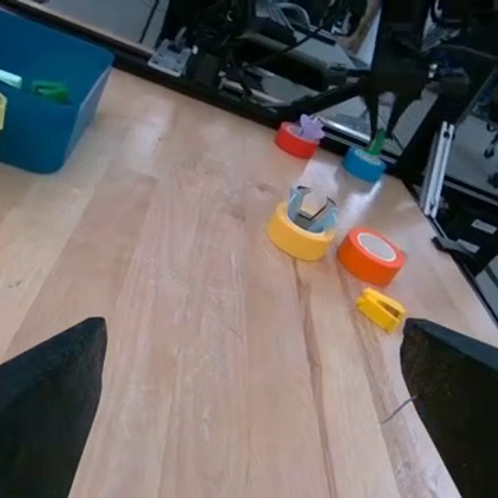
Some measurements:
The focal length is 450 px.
> To approach the orange tape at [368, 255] from its side facing toward the gripper, should you come in from the left or right, in the camera's view?
left
> Bucketing x into two bins where bin 0 is the left half, which does the orange tape fall in, column 1 or column 0?
column 1
> If someone slid the yellow tape roll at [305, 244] farther out on the gripper's same side, would it move right or left as seen by the camera?
right
